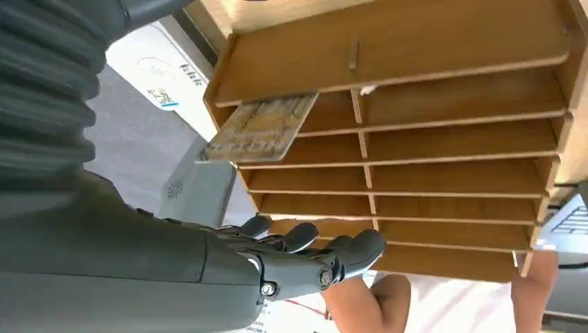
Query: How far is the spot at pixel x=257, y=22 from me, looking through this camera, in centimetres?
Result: The camera is 22.3cm from the spot at pixel x=257, y=22.
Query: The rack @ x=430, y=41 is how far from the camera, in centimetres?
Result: Depth: 15.8cm.
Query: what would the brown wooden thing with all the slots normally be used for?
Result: sorting and storing papers or small items
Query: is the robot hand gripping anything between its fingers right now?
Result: no, its fingers don't appear to be gripping anything.
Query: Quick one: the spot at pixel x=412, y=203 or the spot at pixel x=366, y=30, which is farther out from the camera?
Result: The spot at pixel x=412, y=203 is further away.
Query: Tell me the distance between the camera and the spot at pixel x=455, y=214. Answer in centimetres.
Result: About 20.1cm.
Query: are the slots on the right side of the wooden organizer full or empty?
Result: they look empty.
